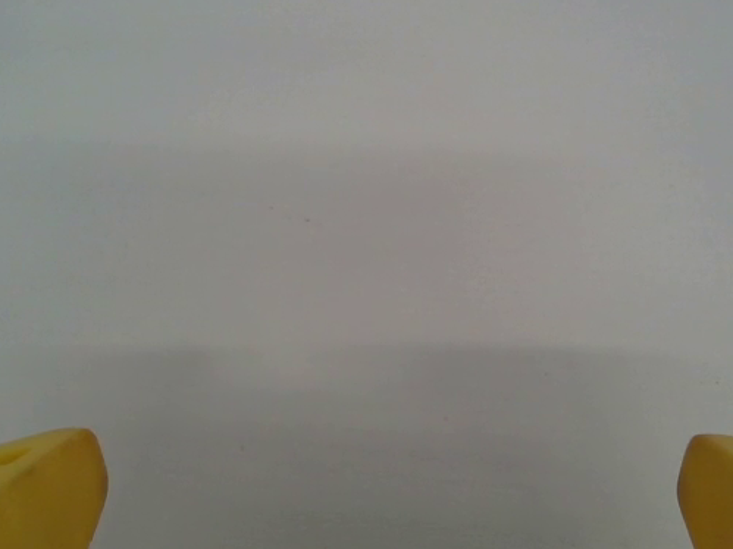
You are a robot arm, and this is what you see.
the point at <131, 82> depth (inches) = 9.0
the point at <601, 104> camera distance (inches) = 8.5
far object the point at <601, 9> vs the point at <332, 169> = point at <601, 9>
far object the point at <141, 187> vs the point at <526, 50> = point at <526, 50>
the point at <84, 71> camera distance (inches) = 9.2
